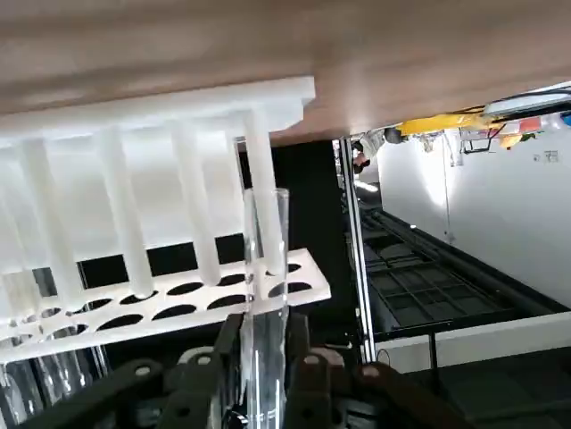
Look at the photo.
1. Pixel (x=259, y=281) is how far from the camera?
Depth: 13.5 centimetres.
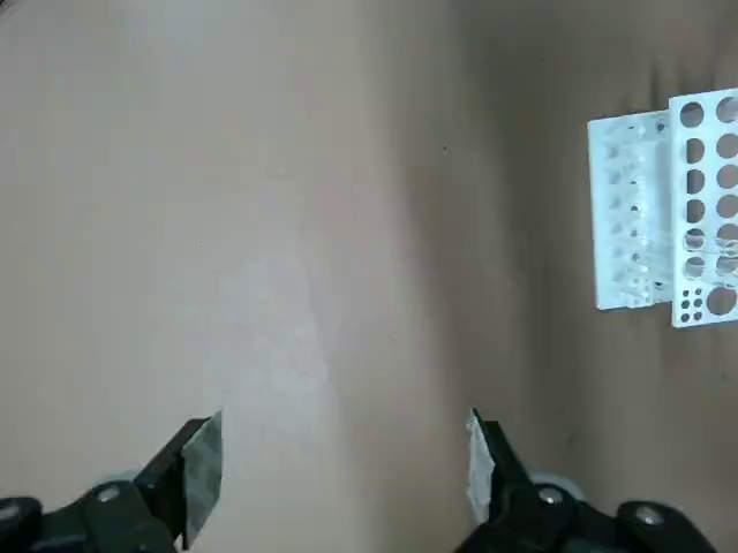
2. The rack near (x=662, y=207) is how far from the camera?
Depth: 48.7 centimetres.
